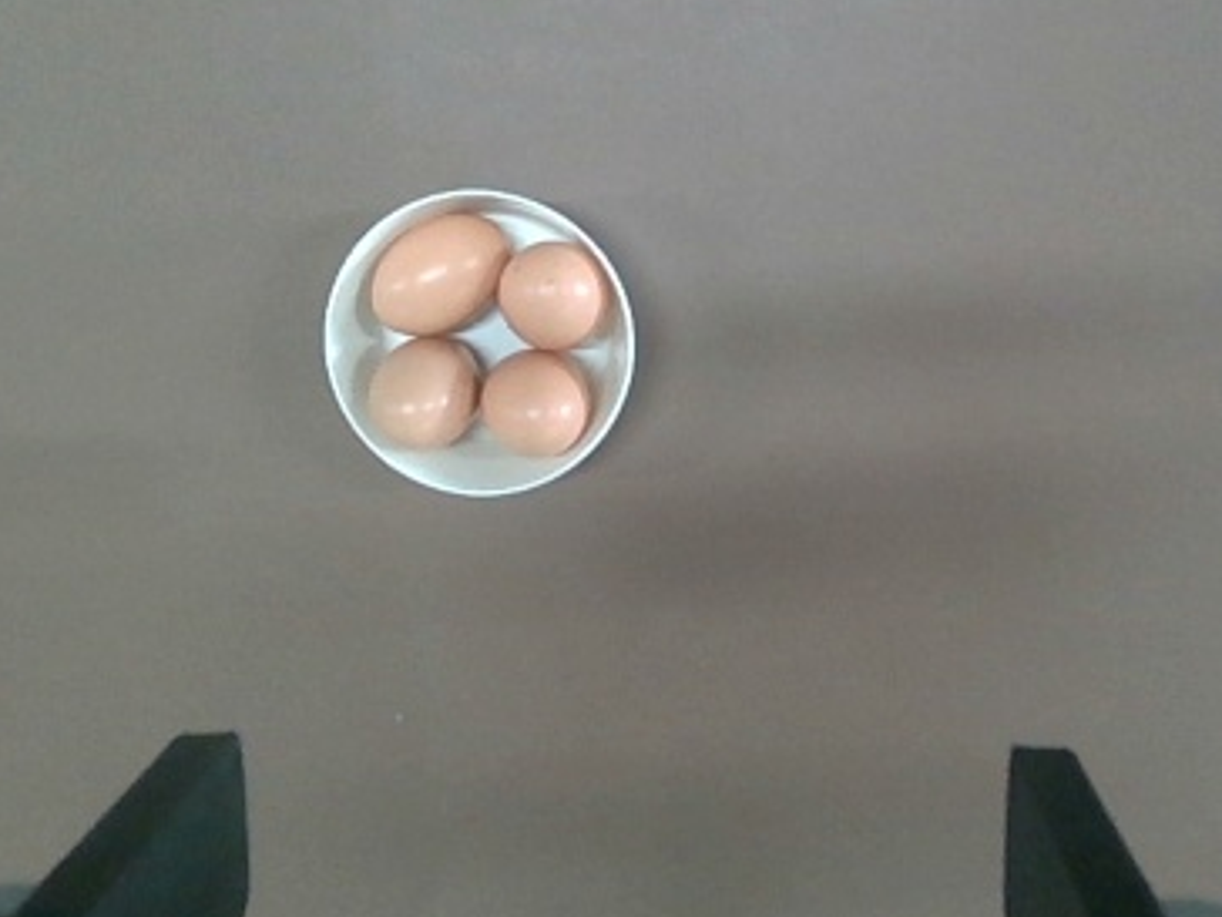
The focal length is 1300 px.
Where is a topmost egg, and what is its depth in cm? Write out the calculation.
Pixel: (434, 280)
Endpoints: (373, 309), (508, 241)
Size in pixels = √((508 - 373)² + (309 - 241)²) = 151 px
Real size ≈ 5.9 cm
Depth = focal length · real size / size in pixels = 1300 · 5.9 / 151 = 50.8 cm
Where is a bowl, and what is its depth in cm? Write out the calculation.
Pixel: (471, 465)
Endpoints: (323, 342), (632, 342)
Size in pixels = 632 - 323 = 309 px
Real size ≈ 12.1 cm
Depth = focal length · real size / size in pixels = 1300 · 12.1 / 309 = 50.9 cm
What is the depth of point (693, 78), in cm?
53.2
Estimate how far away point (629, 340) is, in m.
0.508
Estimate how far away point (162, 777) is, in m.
0.135
